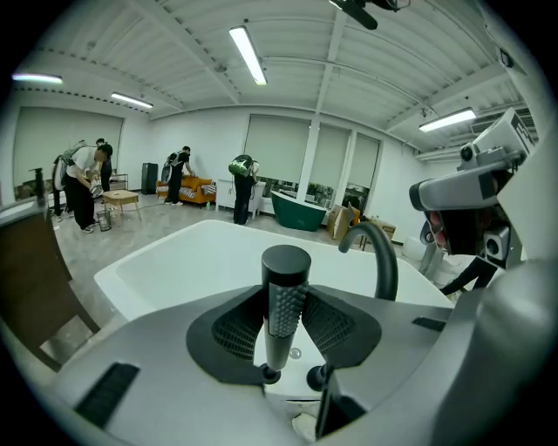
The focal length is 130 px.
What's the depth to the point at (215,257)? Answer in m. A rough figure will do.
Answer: 0.8
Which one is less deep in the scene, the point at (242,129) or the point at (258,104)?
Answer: point at (258,104)
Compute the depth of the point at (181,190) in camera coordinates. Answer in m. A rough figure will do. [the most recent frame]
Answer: 2.7
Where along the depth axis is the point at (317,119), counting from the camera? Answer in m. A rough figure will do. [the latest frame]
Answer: 2.5
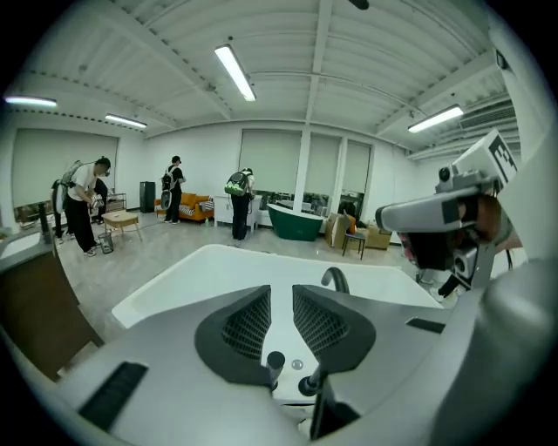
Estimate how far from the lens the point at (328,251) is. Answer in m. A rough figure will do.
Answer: 2.3
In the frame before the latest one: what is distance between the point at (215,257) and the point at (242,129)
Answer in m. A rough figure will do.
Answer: 3.2
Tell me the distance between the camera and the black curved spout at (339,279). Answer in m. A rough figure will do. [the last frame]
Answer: 0.2
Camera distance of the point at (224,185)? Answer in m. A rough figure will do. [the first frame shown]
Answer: 2.7
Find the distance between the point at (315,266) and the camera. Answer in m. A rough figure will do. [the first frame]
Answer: 0.8
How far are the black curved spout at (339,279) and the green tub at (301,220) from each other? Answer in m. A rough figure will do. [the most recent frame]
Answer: 2.3
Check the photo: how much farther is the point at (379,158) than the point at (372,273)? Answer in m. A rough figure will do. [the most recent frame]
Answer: 1.9
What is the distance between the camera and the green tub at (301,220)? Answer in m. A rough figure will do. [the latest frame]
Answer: 2.5
